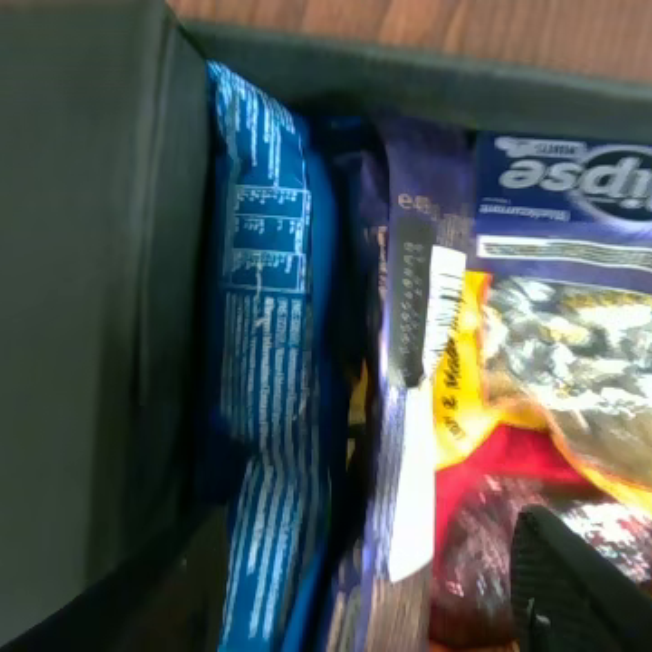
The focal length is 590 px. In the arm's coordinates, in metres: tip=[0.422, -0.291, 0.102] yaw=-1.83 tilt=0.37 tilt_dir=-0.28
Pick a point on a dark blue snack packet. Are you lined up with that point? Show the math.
Dark blue snack packet: at (274, 379)
Spot straight below the gripper: (358, 466)
Gap right in the picture ≈ -0.020 m
Gap up in the picture ≈ 0.017 m
Picture right, in the arm's axes = (cos(yaw), sin(yaw)) = (cos(-1.83), sin(-1.83)) = (-0.256, -0.967)
Picture up, in the arm's axes = (-sin(yaw), cos(yaw)) = (0.967, -0.256)
Move = gap right × picture right + gap up × picture up = -0.020 × (-0.256, -0.967) + 0.017 × (0.967, -0.256) = (0.022, 0.015) m
New position = tip + move = (0.422, -0.291) + (0.022, 0.015) = (0.444, -0.276) m
Length of the move = √(0.022² + 0.015²) = 0.027 m
Lined up (within 0.02 m)? 0.027 ≥ 0.02, so no
